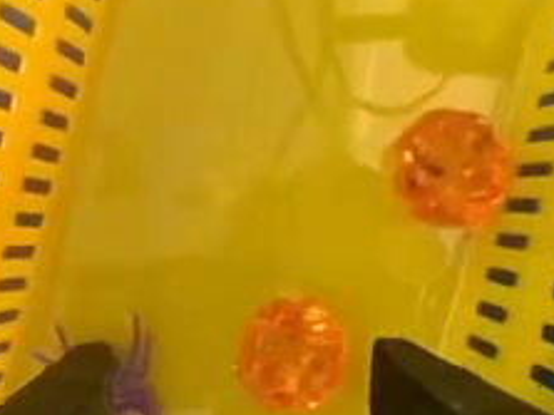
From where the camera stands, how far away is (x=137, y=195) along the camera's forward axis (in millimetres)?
171

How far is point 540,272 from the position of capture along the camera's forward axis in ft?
0.485

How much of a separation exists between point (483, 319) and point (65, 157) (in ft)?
0.295

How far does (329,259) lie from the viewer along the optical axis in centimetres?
17.2

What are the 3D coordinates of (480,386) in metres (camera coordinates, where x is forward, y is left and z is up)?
(0.091, -0.022, -0.020)

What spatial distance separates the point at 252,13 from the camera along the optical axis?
173mm

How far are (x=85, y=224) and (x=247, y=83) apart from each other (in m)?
0.046

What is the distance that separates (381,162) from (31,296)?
79mm

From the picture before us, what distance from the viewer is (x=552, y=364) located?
135mm

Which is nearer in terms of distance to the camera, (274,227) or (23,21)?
(23,21)

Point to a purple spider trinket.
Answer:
[125,386]

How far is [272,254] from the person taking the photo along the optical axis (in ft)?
0.563

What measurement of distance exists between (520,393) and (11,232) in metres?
0.097

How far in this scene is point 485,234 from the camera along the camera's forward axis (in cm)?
16.9

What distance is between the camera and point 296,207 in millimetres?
172

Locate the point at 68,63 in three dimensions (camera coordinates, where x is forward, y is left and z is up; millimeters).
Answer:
(158, 42, 29)

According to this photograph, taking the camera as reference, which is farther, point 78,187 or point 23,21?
point 78,187
